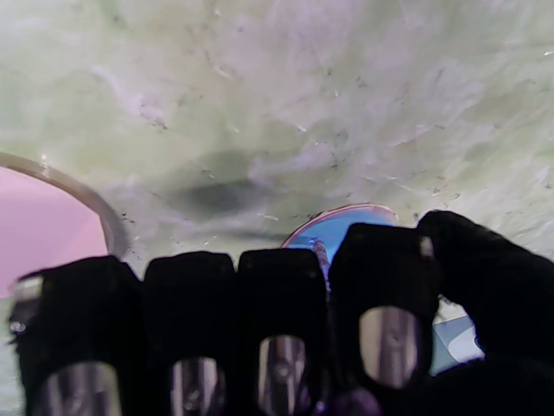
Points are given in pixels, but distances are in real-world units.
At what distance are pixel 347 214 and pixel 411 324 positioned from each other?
12.5 centimetres

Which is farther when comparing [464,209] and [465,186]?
[464,209]

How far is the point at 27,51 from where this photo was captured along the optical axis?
0.093 meters

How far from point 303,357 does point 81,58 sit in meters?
0.109

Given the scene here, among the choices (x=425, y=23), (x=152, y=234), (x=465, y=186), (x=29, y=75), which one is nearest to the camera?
(x=29, y=75)

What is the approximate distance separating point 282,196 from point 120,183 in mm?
78

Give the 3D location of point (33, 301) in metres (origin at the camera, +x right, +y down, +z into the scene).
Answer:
(-0.058, 0.023, 0.074)

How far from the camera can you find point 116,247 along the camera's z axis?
0.165 meters

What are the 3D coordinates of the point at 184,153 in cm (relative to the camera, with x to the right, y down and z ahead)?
(-3.9, -2.3, 13.3)

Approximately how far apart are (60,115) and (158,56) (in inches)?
1.60

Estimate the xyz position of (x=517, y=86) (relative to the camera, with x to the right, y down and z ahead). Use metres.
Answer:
(0.117, -0.059, 0.154)

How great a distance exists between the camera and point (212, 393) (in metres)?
0.069

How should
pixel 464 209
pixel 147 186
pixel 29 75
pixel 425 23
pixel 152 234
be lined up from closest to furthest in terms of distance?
pixel 29 75 → pixel 425 23 → pixel 147 186 → pixel 152 234 → pixel 464 209

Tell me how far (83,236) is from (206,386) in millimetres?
107

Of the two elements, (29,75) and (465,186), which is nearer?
(29,75)

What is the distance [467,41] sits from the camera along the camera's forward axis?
0.129 metres

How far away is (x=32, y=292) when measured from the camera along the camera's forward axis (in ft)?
0.246

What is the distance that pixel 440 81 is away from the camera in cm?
14.0

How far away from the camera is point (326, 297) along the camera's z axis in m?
0.086

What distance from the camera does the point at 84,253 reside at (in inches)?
5.86

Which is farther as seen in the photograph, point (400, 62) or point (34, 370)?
point (400, 62)

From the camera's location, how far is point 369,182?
0.588 feet
